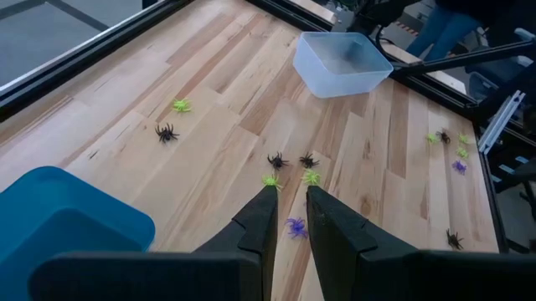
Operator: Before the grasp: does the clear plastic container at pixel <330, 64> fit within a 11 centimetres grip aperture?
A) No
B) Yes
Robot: A
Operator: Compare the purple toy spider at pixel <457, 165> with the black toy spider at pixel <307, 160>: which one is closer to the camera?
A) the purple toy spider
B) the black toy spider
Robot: B
